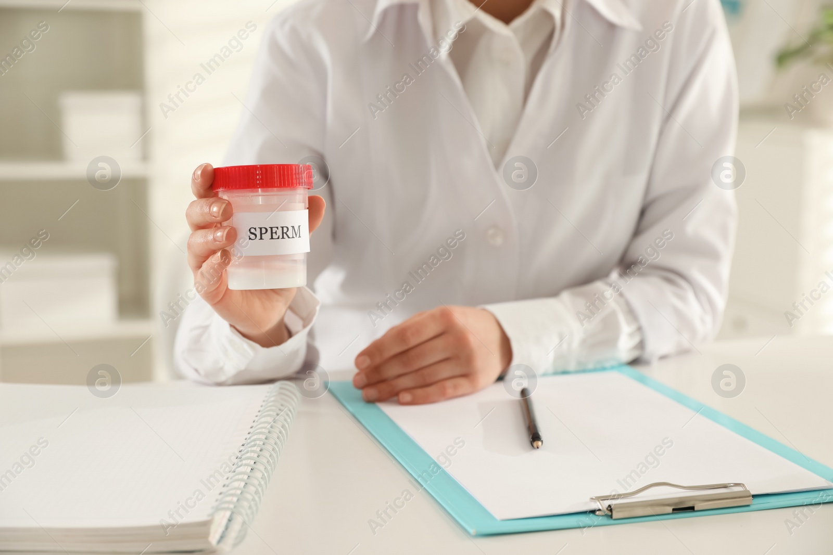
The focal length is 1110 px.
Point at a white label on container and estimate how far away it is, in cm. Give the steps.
Pixel: (273, 232)
Edges: (237, 233), (309, 231)
Apparent span = sqrt((309 - 237)^2 + (233 - 231)^2) = 72 px
Real span: about 5.0 cm
Depth = focal length * real span / apparent span = 1110 * 5.0 / 72 = 77.1 cm
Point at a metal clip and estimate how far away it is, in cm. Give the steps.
Pixel: (673, 502)
Edges: (591, 500), (752, 493)
Apparent span = sqrt((752 - 591)^2 + (500 - 493)^2) = 161 px
Real span: about 10.3 cm
Depth = focal length * real span / apparent span = 1110 * 10.3 / 161 = 71.0 cm
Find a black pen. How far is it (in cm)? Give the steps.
Pixel: (531, 420)
Edges: (523, 388), (538, 449)
Apparent span = sqrt((538 - 523)^2 + (449 - 388)^2) = 63 px
Real span: about 4.6 cm
Depth = focal length * real span / apparent span = 1110 * 4.6 / 63 = 81.0 cm
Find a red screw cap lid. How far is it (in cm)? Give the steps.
Pixel: (263, 176)
Edges: (214, 178), (314, 175)
Apparent span = sqrt((314 - 214)^2 + (178 - 175)^2) = 100 px
Real span: about 7.0 cm
Depth = focal length * real span / apparent span = 1110 * 7.0 / 100 = 77.7 cm
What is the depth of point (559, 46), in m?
1.129
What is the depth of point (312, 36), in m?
1.121
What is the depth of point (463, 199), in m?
1.135
